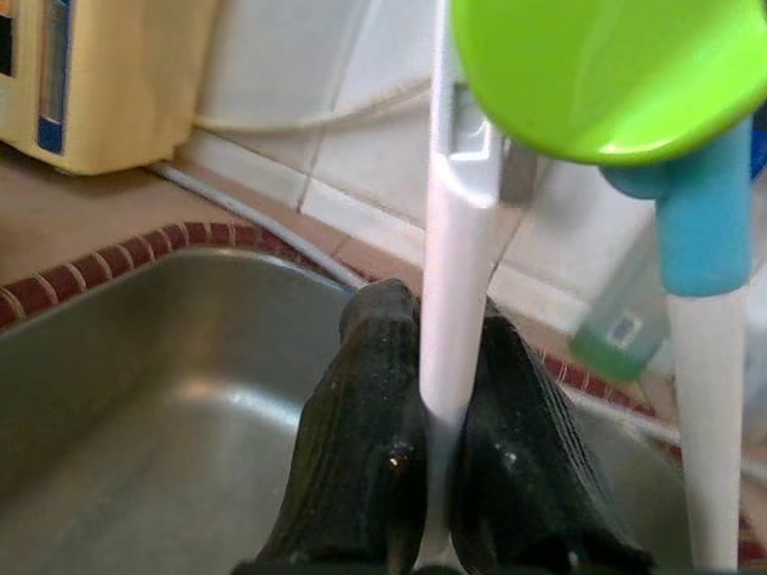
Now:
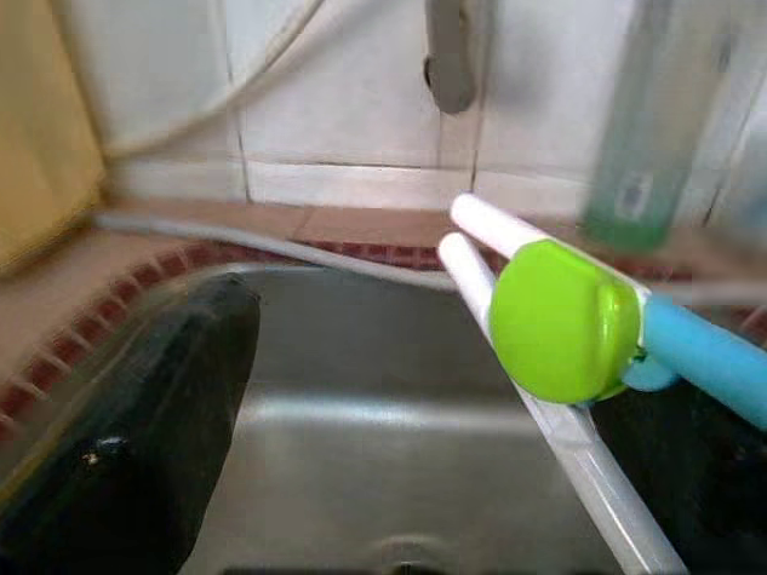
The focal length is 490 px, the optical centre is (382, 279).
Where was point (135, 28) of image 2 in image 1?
[272, 37]
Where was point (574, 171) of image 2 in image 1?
[581, 292]
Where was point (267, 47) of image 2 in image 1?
[372, 95]
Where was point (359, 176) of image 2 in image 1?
[401, 227]
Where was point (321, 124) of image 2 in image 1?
[389, 172]
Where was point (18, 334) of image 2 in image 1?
[81, 234]
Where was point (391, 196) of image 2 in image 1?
[421, 255]
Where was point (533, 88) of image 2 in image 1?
[571, 214]
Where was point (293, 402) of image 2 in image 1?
[265, 400]
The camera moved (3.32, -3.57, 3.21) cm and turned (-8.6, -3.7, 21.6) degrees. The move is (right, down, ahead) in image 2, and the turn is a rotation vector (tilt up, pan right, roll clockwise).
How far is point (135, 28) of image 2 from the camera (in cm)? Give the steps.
Same point in image 1: (272, 37)
Lens distortion: small
Without the rotation = (272, 37) rotated by (8.6, 3.7, -21.6) degrees = (196, 3)
Parallax in x = 196 - 135 = 61 px
Pixels from centre = 196 - 382 = -186 px
Depth = (focal length * move right - pixels from centre * move ahead) / parallax = (490 * 3.32 - (-186) * 3.21) / 61 = (1626.8 - (-597.06)) / 61 = 2223.86 / 61 = 36.5 cm
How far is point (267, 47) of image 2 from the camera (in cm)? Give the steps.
Same point in image 1: (372, 95)
Lens distortion: small
Without the rotation = (372, 95) rotated by (8.6, 3.7, -21.6) degrees = (318, 20)
Parallax in x = 318 - 267 = 51 px
Pixels from centre = 318 - 382 = -64 px
Depth = (focal length * move right - pixels from centre * move ahead) / parallax = (490 * 3.32 - (-64) * 3.21) / 51 = (1626.8 - (-205.44)) / 51 = 1832.24 / 51 = 35.9 cm
